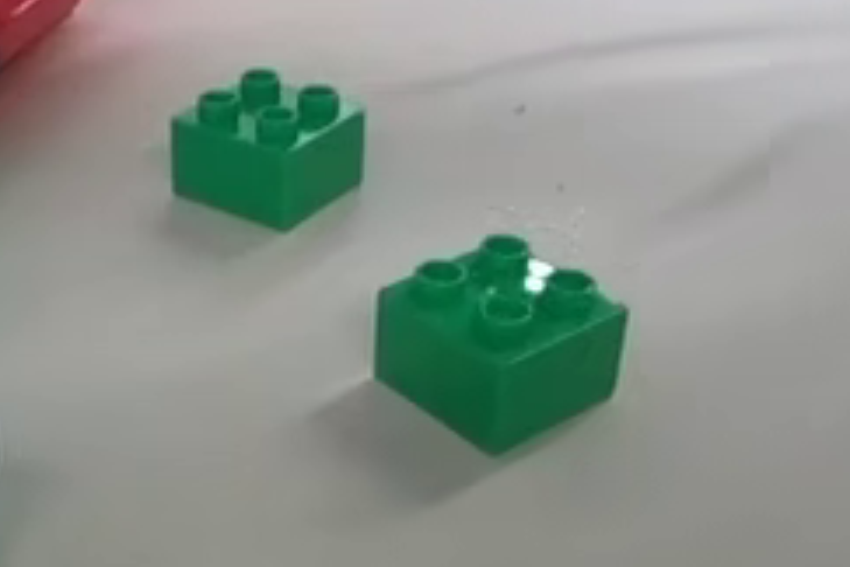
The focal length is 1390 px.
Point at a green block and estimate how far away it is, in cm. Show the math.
Pixel: (494, 341)
Edge pixels: (408, 278), (597, 404)
Apparent size = √((597 - 408)² + (404 - 278)²) = 227 px
Physical size ≈ 4.0 cm
Depth = focal length × physical size / apparent size = 1390 × 4.0 / 227 = 24.5 cm
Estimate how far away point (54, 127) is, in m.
0.340
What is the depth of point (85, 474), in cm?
22.9
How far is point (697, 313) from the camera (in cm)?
27.6
